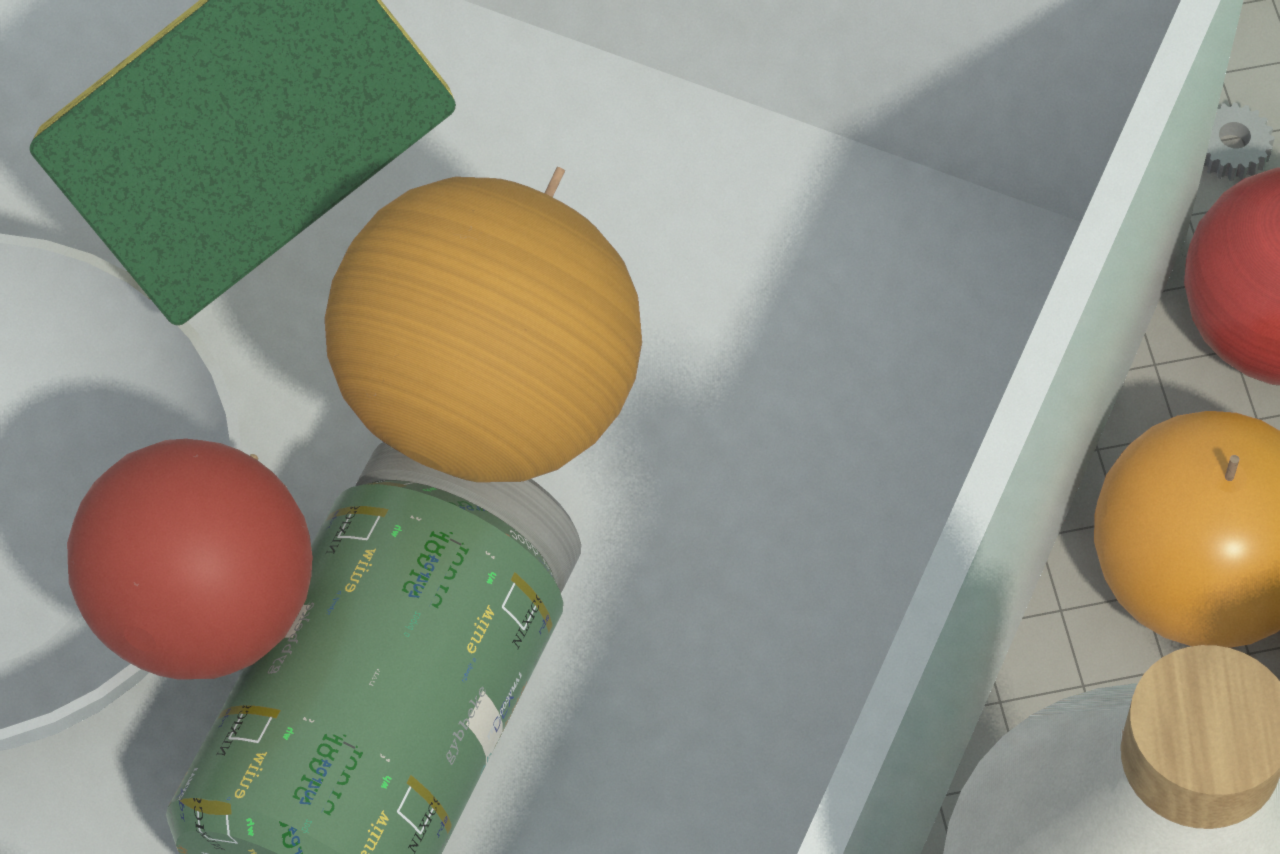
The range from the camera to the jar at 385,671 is 35.9 in.
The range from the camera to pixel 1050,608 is 39.6 in.
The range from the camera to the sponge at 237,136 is 37.6 in.
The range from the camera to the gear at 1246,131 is 42.4 in.
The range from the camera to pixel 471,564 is 36.6 in.
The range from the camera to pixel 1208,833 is 25.8 in.
